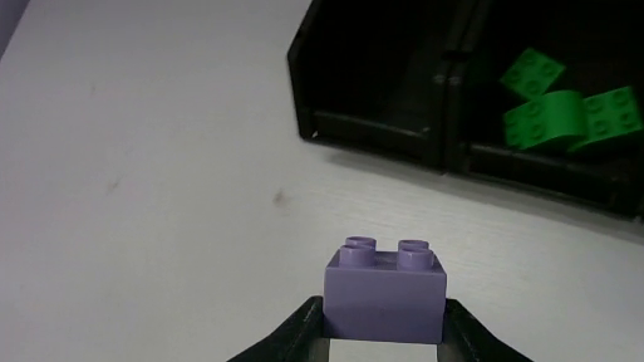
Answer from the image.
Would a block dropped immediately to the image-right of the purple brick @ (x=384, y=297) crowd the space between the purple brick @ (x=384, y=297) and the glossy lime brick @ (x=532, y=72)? Yes
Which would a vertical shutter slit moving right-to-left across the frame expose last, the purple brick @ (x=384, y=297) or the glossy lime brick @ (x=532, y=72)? The purple brick
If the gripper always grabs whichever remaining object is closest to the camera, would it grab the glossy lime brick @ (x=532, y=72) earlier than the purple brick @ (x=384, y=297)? No
